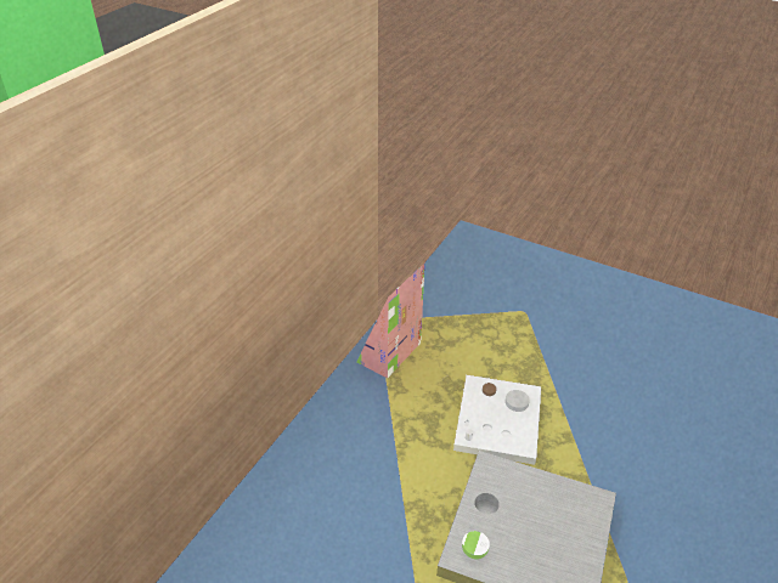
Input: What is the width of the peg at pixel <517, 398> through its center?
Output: around 0.038 m
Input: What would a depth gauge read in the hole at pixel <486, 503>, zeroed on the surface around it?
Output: around 0.017 m
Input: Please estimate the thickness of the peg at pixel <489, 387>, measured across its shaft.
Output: around 0.023 m
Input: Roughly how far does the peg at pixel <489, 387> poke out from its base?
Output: around 0.007 m
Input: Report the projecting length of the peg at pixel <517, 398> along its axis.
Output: around 0.010 m
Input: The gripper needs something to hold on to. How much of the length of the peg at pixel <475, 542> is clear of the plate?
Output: around 0.010 m
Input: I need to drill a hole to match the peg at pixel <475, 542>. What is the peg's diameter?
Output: around 0.036 m
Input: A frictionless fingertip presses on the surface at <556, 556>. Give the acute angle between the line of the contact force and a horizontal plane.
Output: around 90 deg
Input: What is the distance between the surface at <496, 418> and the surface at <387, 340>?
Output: around 0.215 m
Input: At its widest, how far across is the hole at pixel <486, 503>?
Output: around 0.035 m
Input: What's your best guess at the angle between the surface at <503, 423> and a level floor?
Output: around 0 deg
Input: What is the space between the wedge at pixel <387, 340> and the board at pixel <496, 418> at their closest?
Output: around 0.113 m
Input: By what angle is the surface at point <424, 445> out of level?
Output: around 0 deg
